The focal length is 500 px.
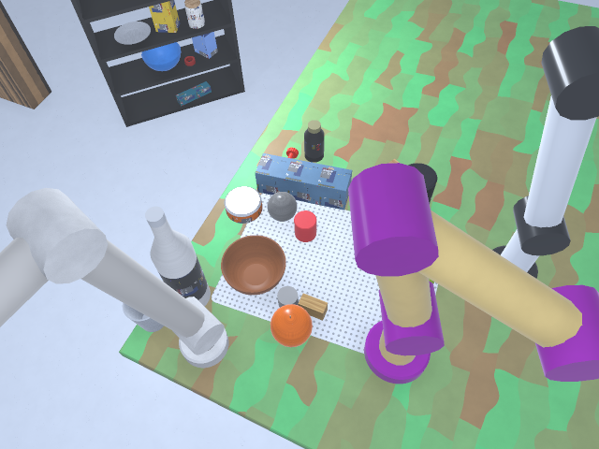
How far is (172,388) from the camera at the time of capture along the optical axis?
1.755 m

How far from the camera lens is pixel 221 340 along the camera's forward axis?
37.18 inches

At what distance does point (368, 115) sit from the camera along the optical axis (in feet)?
4.282

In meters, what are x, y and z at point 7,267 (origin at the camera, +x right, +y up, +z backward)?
(-0.289, -0.042, -0.478)

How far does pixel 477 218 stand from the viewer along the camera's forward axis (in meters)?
1.124

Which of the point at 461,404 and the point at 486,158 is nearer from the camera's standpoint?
the point at 461,404

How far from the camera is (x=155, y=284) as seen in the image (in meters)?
0.681

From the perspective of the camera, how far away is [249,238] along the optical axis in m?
1.048

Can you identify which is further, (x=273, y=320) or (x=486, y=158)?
(x=486, y=158)

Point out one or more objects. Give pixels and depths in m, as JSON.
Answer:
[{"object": "can", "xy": [243, 205], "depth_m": 1.114}, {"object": "block", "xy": [314, 306], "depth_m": 0.976}, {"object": "cylinder", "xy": [287, 296], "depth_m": 0.992}, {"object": "ball", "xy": [282, 206], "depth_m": 1.078}]

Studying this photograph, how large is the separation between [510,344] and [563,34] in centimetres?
57.6

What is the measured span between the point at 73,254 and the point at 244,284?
0.564 meters

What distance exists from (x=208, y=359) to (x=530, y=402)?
0.579 metres

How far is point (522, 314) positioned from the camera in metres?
0.607

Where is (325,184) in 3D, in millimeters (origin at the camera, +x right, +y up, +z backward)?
(55, 86, -1093)

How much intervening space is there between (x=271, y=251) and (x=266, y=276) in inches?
2.14

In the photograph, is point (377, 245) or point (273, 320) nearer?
point (377, 245)

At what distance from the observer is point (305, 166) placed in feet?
3.685
